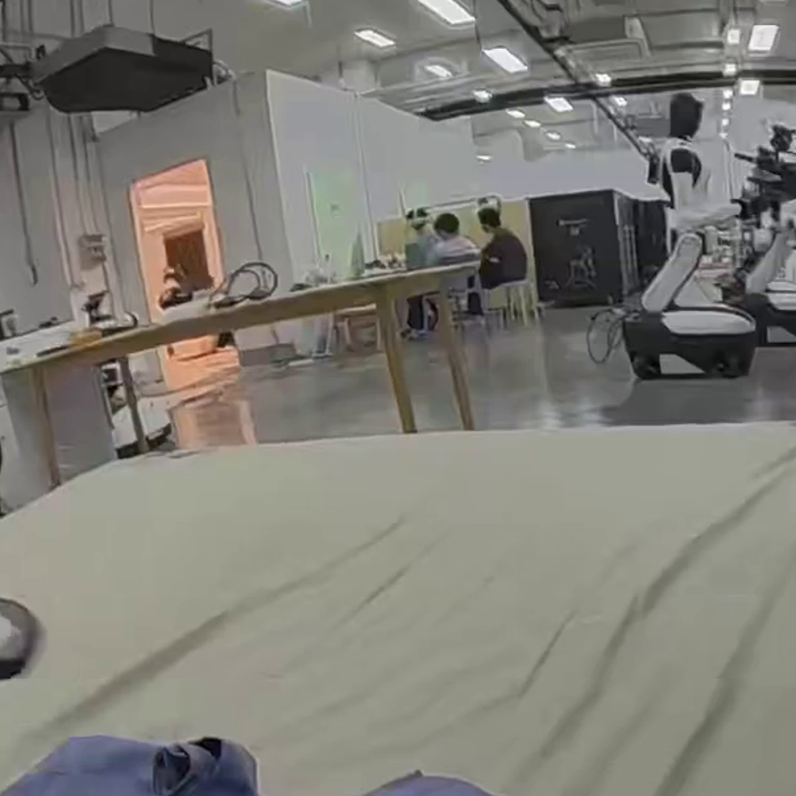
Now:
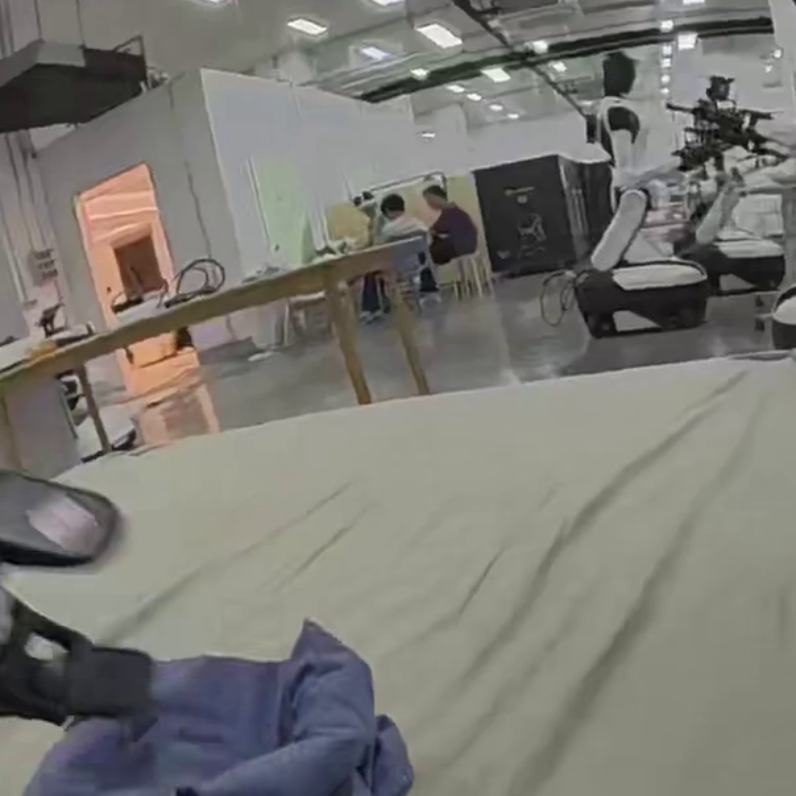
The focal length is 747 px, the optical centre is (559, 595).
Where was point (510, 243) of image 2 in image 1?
[559, 273]
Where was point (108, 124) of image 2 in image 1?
[170, 116]
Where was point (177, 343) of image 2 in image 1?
[219, 342]
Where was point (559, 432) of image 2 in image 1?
[622, 489]
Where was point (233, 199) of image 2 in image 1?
[288, 204]
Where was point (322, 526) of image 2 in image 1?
[375, 566]
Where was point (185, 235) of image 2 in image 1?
[237, 235]
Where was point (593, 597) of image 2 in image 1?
[668, 682]
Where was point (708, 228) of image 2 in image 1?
[759, 277]
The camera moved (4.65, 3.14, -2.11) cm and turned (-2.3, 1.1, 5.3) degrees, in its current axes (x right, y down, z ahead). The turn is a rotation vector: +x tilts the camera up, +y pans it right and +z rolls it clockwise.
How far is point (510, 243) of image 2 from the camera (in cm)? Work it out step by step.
Same point in image 1: (559, 273)
Lens distortion: too large to triangulate
Depth by eye ≈ 798.4 cm
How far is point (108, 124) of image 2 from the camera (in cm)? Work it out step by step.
Same point in image 1: (170, 116)
Lens distortion: too large to triangulate
Depth by eye ≈ 577.8 cm
